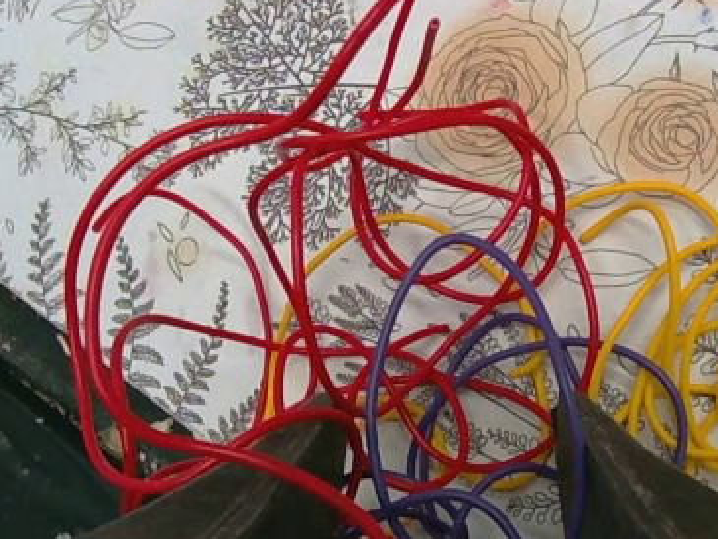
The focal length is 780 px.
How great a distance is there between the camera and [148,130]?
0.743 ft

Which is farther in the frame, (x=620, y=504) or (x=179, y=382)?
(x=179, y=382)

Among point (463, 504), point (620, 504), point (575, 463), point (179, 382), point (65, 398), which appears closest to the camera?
point (620, 504)

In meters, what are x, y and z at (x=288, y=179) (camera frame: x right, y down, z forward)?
(-0.017, -0.022, 0.201)

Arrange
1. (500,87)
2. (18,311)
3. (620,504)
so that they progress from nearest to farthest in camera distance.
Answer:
1. (620,504)
2. (500,87)
3. (18,311)

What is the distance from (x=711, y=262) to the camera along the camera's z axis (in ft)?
0.49

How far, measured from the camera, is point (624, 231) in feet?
0.52

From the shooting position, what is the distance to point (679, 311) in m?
0.15

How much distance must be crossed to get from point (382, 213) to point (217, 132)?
2.21 inches

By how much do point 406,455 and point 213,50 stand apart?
0.405 feet

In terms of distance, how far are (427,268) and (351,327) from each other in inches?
0.93

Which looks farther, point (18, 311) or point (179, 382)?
point (18, 311)

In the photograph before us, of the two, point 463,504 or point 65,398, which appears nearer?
point 463,504

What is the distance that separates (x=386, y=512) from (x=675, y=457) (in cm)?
5.7

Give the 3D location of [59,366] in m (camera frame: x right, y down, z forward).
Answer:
(-0.087, 0.029, 0.237)

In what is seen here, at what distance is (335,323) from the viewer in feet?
0.61

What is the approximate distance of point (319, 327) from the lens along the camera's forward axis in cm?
18.6

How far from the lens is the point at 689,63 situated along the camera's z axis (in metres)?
0.16

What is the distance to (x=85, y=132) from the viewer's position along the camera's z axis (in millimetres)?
238

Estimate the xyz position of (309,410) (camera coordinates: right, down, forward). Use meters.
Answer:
(-0.008, 0.024, 0.131)

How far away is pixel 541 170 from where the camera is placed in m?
0.17

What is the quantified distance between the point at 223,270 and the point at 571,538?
0.12m

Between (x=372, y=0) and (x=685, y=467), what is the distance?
134 millimetres
